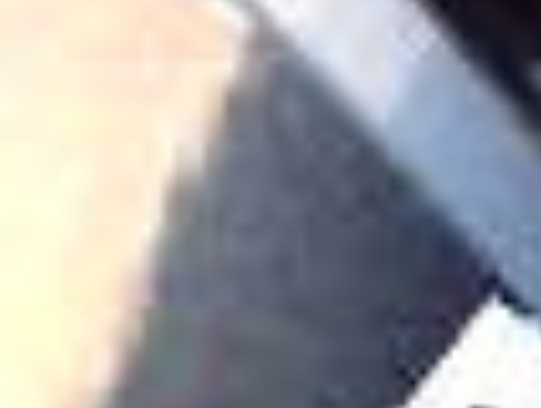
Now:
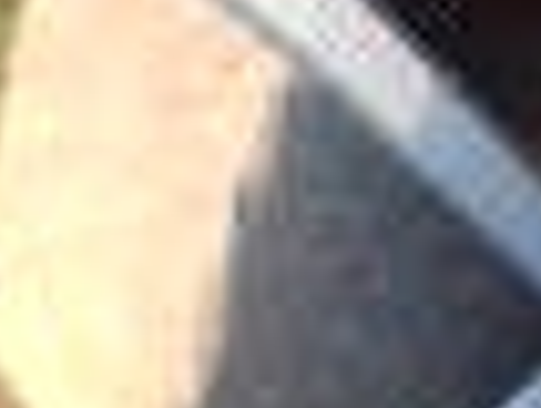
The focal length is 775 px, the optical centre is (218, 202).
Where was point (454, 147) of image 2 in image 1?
[429, 122]
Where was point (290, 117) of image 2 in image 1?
[229, 117]
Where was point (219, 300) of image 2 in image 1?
[143, 285]
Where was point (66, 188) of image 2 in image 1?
out of view
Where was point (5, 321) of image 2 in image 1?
out of view
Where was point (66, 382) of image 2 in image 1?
out of view
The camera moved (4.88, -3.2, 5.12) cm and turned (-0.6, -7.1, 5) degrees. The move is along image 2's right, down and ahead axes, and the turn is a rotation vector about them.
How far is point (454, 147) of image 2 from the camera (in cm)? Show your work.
In image 1: (429, 122)
Lens distortion: too large to triangulate
Estimated depth: about 35.3 cm
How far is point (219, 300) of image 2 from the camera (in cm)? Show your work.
In image 1: (143, 285)
Lens distortion: small
Corrected for the turn = (143, 285) rotated by (0.6, 7.1, -5) degrees = (246, 279)
Disparity in x = 246 - 219 = 27 px
Pixels from centre = 246 - 218 = 28 px
Depth = (focal length * move right - pixels from centre * move ahead) / disparity = (775 * 4.88 - 28 * 5.12) / 27 = (3782 - 143.36) / 27 = 3638.64 / 27 = 134.8 cm
